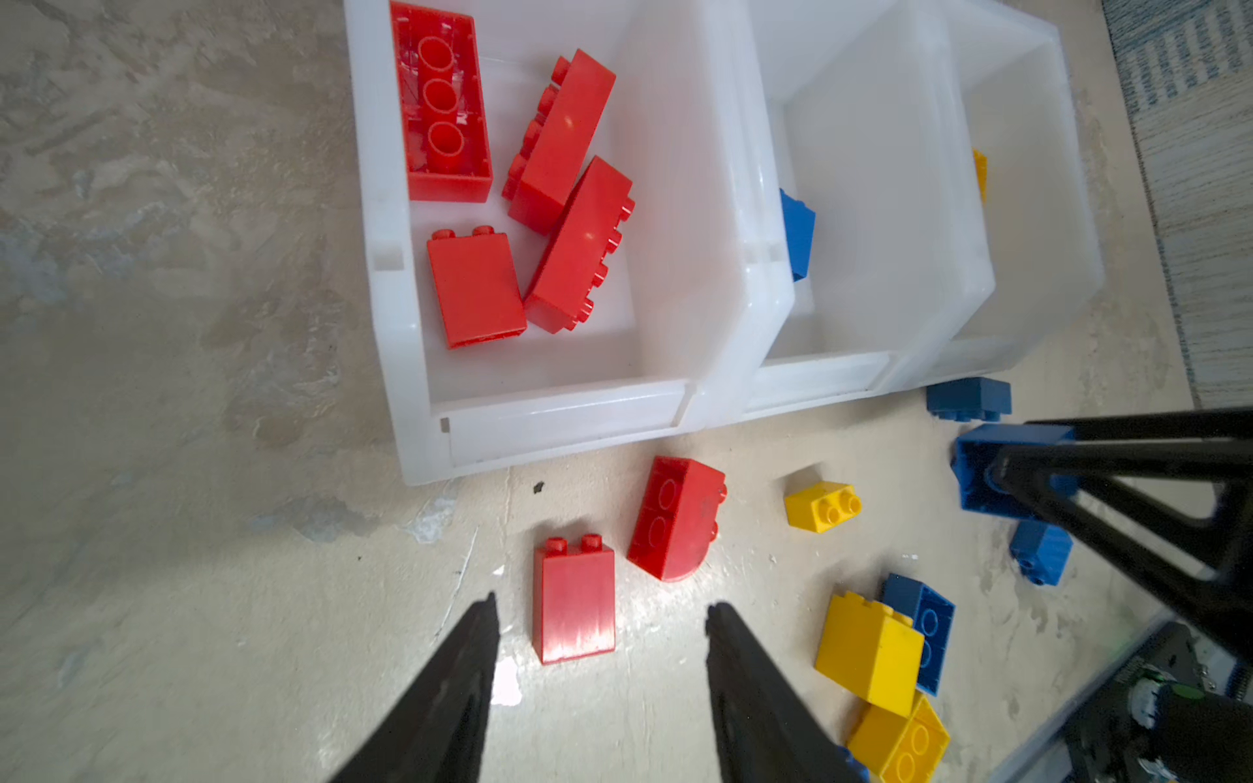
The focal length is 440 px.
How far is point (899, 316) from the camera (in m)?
0.213
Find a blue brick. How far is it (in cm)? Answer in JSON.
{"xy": [1041, 545], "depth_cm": 29.9}
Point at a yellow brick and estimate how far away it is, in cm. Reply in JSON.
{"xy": [872, 643], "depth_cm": 21.8}
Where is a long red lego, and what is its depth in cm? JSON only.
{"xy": [545, 167], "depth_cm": 17.1}
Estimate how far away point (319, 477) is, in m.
0.161
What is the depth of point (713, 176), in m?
0.153
